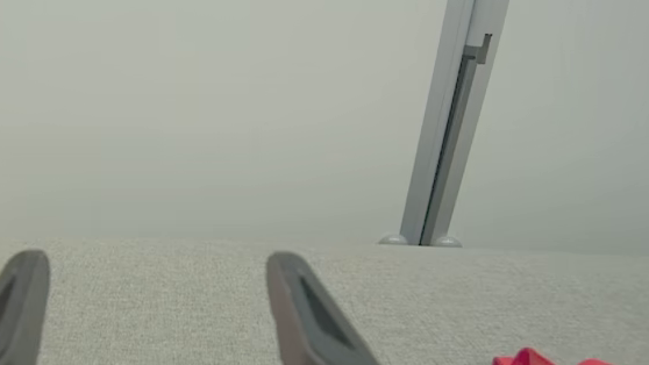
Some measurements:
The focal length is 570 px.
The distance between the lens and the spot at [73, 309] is 33.3 centimetres.
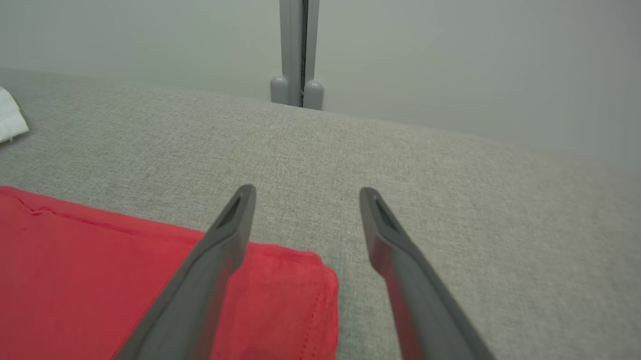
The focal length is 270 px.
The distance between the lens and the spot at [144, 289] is 12.3 centimetres.
